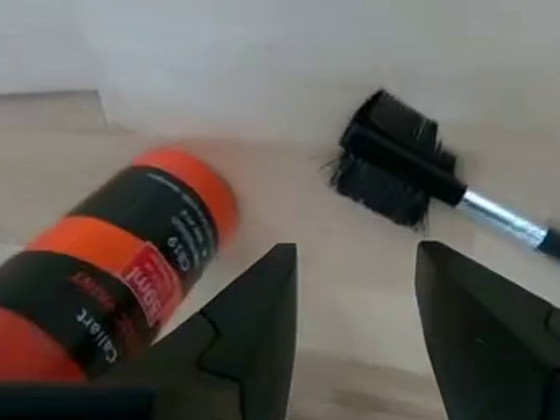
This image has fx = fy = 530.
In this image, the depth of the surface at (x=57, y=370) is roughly nine centimetres.
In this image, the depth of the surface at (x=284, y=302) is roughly eight centimetres.
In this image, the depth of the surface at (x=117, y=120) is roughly fifteen centimetres.
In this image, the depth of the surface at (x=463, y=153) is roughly twelve centimetres.
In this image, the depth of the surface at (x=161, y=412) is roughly four centimetres.
